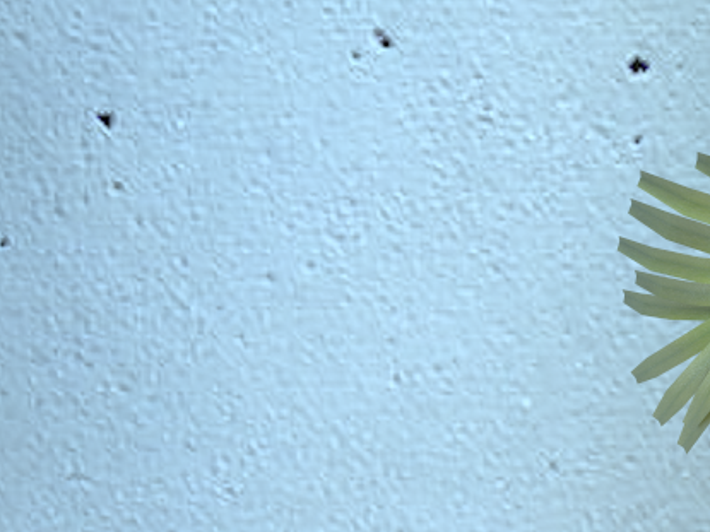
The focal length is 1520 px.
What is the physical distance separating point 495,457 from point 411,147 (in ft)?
0.68

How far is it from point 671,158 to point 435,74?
16cm

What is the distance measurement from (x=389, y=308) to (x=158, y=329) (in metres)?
0.15

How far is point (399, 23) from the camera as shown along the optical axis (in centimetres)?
99

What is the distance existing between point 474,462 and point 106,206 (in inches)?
11.4

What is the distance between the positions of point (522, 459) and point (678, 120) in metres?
0.24

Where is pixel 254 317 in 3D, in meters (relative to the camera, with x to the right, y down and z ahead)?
(-0.06, 0.03, 0.99)

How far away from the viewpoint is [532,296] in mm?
973

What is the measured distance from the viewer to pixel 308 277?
99 cm

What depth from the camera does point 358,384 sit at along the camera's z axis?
3.22 ft

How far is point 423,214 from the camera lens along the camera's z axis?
98cm

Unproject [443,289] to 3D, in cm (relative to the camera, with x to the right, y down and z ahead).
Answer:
(6, 2, 98)

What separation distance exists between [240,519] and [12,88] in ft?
1.03

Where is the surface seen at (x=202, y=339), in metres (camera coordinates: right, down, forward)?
(-0.10, 0.05, 0.99)

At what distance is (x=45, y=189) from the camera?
101 cm

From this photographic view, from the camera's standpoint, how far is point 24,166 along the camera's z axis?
101cm

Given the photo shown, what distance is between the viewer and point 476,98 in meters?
0.99

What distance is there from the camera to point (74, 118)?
1012 mm
